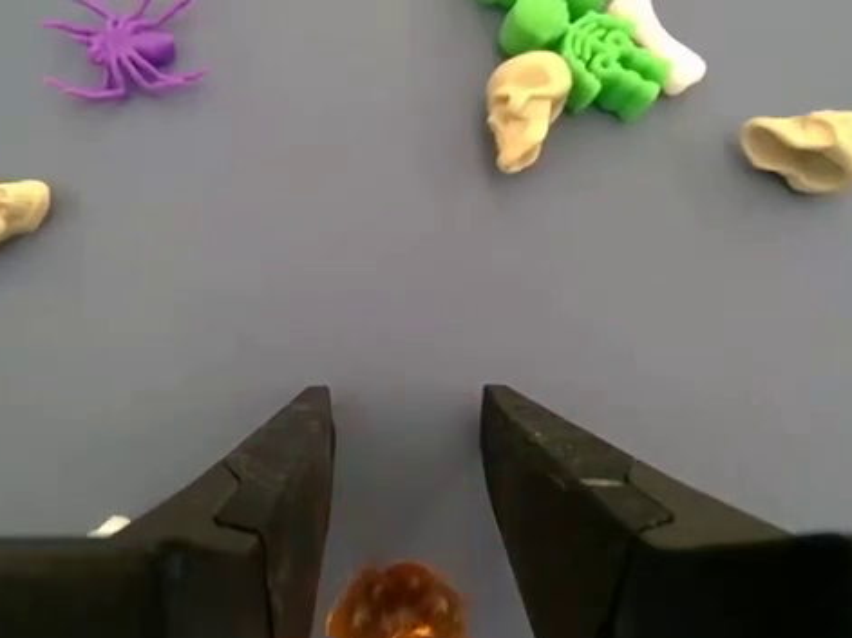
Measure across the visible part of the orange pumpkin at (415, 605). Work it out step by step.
Actual span ≈ 2.2 cm
Edges: (337, 605), (462, 605)
Apparent span = 462 - 337 = 125 px
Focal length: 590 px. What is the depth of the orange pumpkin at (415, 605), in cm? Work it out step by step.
Distance = focal length × actual span / apparent span = 590 × 2.2 / 125 = 10.4 cm
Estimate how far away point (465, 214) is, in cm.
11.9
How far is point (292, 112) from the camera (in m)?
0.12
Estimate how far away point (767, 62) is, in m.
0.13
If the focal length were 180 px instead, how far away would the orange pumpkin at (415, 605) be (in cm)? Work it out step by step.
Distance = focal length × actual span / apparent span = 180 × 2.2 / 125 = 3.2 cm
